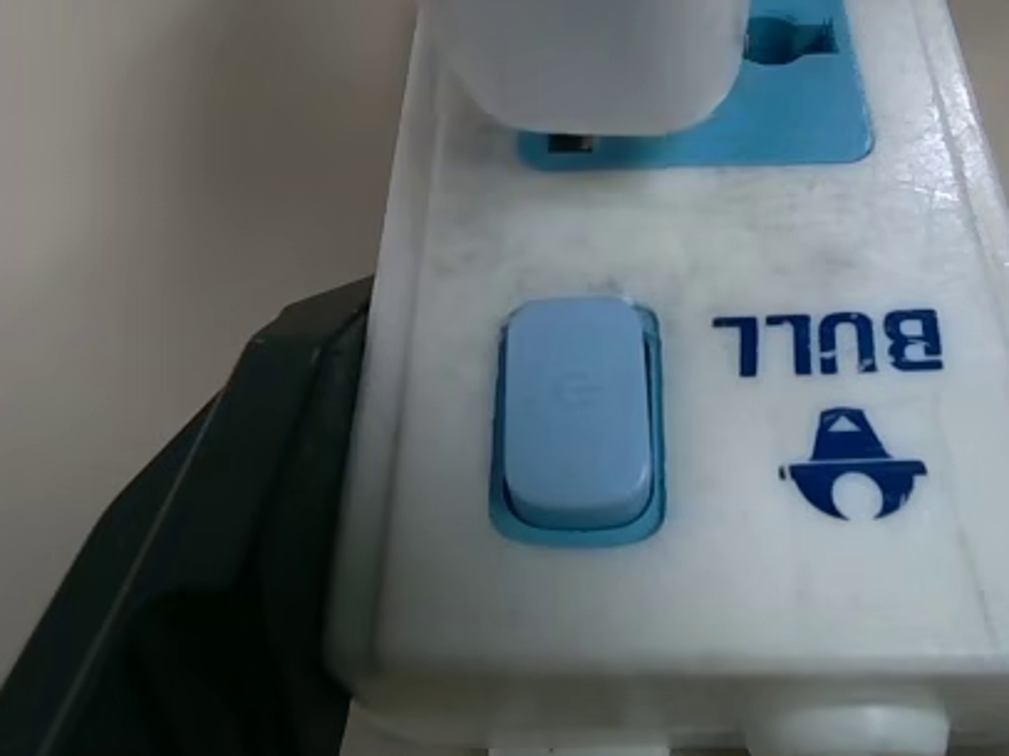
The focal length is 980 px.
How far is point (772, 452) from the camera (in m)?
0.075
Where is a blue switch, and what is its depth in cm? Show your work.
Position in the image: (581, 410)
Edge pixels: (576, 298), (576, 529)
Span in pixels = 529 - 298 = 231 px
Actual span ~ 1.8 cm
Distance = focal length * actual span / span in pixels = 980 * 1.8 / 231 = 7.6 cm
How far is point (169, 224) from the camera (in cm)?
12.0
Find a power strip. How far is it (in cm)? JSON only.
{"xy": [789, 358], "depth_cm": 7.9}
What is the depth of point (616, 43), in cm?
7.0
